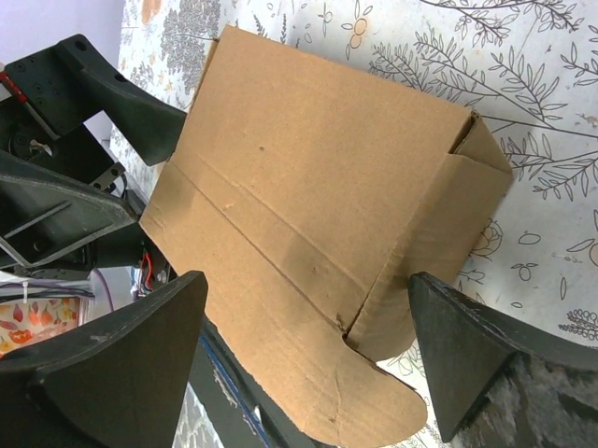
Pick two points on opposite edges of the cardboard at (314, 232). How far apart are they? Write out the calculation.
Real span ≈ 14.1 cm
Endpoints: (260, 385), (370, 75)
Apparent span = √((370 − 260)² + (385 − 75)²) = 329 px
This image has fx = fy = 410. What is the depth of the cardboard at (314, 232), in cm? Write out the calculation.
Depth = focal length × real span ÷ apparent span = 410 × 14.1 ÷ 329 = 17.6 cm
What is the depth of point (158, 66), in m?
0.486
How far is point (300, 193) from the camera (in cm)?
18.0
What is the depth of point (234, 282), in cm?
20.3
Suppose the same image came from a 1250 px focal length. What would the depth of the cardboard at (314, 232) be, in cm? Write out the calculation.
Depth = focal length × real span ÷ apparent span = 1250 × 14.1 ÷ 329 = 53.6 cm
